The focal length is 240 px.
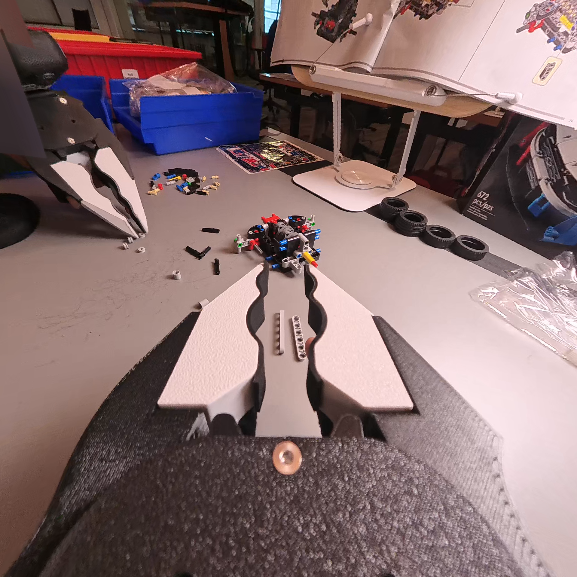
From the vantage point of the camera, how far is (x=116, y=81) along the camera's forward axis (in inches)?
21.56

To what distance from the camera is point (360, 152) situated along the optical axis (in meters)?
2.390

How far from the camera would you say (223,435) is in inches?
2.22

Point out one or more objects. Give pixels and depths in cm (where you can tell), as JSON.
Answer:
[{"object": "partly built black lego chassis", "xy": [281, 242]}, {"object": "grey counter", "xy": [406, 296], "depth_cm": 27.5}]

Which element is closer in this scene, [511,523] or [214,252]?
[511,523]

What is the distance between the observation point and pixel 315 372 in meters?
0.072

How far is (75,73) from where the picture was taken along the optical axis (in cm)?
60.6

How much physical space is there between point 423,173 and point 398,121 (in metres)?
0.408

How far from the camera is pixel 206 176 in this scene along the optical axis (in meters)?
0.464

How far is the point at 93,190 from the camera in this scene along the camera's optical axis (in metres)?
0.278

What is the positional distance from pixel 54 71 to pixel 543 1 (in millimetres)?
470

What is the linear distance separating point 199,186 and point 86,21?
4840 mm

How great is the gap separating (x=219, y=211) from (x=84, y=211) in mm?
189

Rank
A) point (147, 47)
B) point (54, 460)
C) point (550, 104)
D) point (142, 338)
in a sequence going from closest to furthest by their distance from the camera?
point (54, 460) → point (142, 338) → point (550, 104) → point (147, 47)

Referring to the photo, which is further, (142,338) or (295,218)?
(295,218)

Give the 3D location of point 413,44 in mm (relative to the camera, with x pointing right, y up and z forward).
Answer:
(156, 304, 301)

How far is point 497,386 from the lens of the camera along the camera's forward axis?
20.8cm

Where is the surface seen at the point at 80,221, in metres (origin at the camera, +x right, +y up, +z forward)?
(-0.285, 0.092, 0.332)
